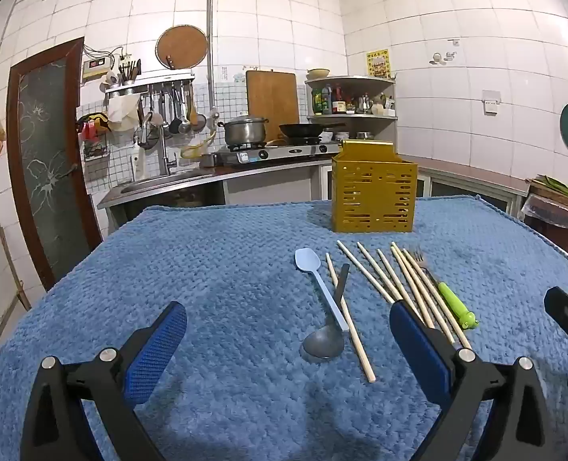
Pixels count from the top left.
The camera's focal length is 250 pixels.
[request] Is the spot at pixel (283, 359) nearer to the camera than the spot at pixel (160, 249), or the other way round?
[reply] the spot at pixel (283, 359)
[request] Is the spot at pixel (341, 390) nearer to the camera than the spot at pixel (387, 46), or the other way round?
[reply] the spot at pixel (341, 390)
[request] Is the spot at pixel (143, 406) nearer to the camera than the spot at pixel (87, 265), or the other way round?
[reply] the spot at pixel (143, 406)
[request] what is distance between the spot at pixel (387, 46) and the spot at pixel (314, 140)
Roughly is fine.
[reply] 119cm
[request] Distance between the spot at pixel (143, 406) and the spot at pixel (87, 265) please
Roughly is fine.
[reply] 32cm
